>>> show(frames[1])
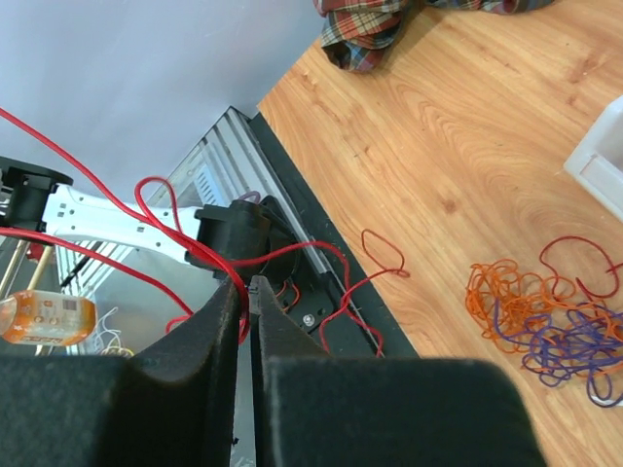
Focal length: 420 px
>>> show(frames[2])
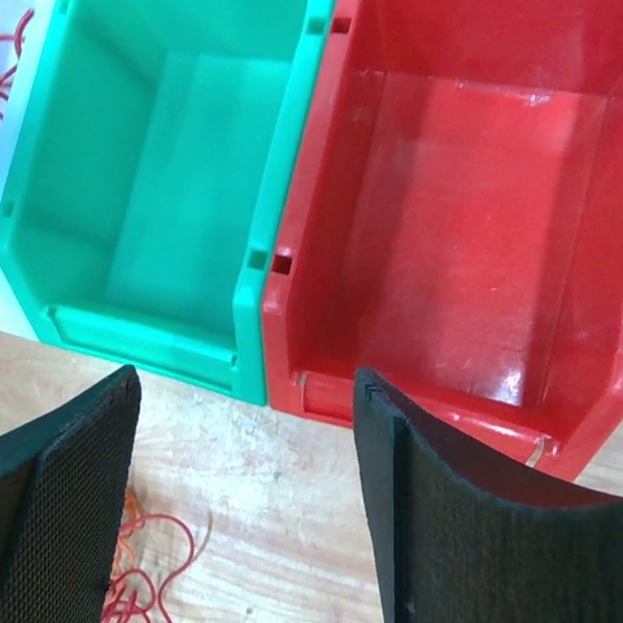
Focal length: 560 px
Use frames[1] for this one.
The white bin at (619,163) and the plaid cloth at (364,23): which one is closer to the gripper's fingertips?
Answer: The white bin
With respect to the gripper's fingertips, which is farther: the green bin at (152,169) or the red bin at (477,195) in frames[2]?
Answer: The green bin
